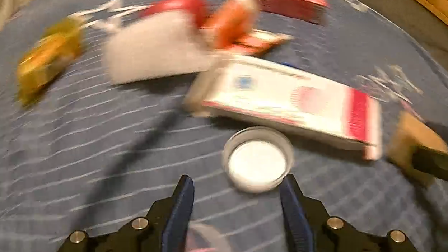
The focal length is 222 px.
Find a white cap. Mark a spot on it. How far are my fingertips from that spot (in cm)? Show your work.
Where the fingertips would meet: pixel (237, 188), depth ≈ 13.1 cm
White cap: pixel (257, 159), depth ≈ 12.9 cm
Forward = object depth − fingertip depth = 12.9 − 13.1 = -0.2 cm
Right of the fingertips ≈ 1.2 cm
Down from the fingertips ≈ -1.8 cm
Total distance = √(forward² + right² + down²) = √((-0.2)² + 1.2² + (-1.8)²) = 2.2 cm
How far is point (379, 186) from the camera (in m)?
0.128
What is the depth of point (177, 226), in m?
0.081
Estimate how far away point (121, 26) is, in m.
0.227
